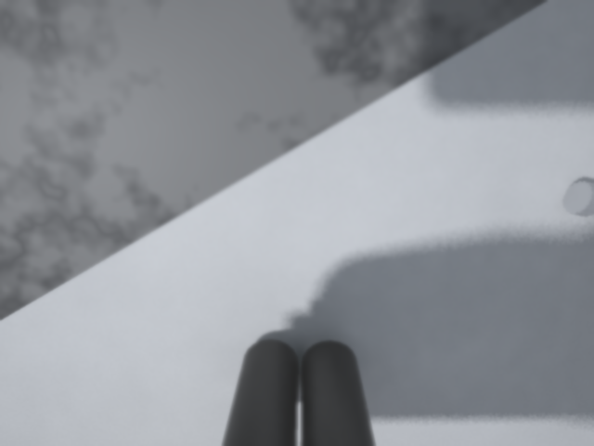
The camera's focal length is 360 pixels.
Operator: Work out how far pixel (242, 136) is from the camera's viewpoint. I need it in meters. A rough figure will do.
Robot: The camera is 0.08 meters from pixel (242, 136).
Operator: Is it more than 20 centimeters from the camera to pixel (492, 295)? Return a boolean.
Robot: False
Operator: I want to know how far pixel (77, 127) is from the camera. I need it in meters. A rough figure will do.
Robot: Roughly 0.07 meters.
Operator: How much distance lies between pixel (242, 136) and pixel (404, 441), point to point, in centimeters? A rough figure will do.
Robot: roughly 10 centimeters
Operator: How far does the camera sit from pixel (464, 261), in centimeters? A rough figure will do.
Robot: 9 centimeters from the camera.
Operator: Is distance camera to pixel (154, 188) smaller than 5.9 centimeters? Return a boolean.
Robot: False
